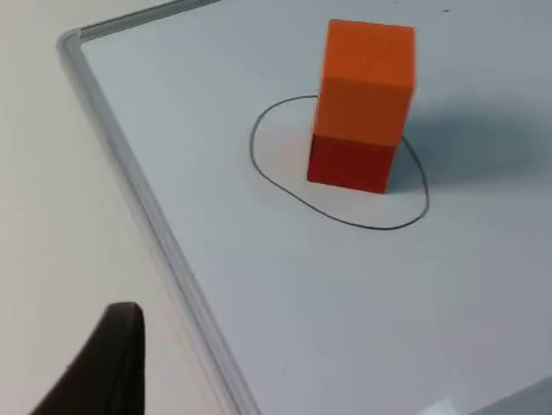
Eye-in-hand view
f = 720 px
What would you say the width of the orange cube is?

The breadth of the orange cube is about 0.050 m.

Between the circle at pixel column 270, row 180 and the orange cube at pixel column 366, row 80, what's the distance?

The estimated distance from the orange cube to the circle is 0.108 m.

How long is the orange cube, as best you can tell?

Measured along its longest side, the orange cube is about 0.108 m.

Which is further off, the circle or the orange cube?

For the circle versus the orange cube, the deeper object is the circle.

